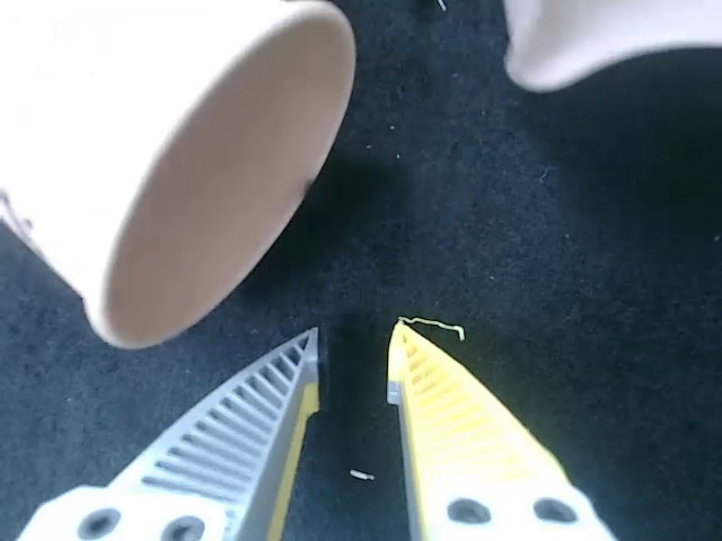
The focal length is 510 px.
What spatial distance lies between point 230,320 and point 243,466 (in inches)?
2.46

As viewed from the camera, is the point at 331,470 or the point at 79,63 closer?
the point at 79,63

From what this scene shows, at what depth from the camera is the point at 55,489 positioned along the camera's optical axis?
0.462ft

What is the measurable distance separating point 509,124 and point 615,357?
0.067 meters

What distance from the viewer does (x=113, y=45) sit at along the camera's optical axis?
0.230 feet

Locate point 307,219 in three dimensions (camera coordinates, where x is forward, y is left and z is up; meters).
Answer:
(0.143, 0.012, 0.013)

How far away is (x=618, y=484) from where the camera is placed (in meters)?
0.129

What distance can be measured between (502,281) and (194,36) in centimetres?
9.8

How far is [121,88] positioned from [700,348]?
0.467 ft

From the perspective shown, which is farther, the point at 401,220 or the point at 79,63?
the point at 401,220

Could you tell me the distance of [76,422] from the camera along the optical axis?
0.142 metres

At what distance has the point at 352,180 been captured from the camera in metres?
0.143

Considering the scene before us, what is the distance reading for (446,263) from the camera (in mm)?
138

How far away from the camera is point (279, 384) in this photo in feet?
0.348

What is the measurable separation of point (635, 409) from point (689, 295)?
0.033 meters

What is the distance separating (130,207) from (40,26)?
30 mm

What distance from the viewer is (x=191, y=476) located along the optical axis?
0.081 meters

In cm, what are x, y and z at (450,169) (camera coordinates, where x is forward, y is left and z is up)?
(14.1, -2.8, 2.6)

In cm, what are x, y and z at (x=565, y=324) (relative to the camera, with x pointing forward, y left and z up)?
(13.4, -5.6, -1.6)

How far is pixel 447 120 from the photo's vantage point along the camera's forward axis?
5.59 inches

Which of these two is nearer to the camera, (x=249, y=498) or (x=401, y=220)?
(x=249, y=498)
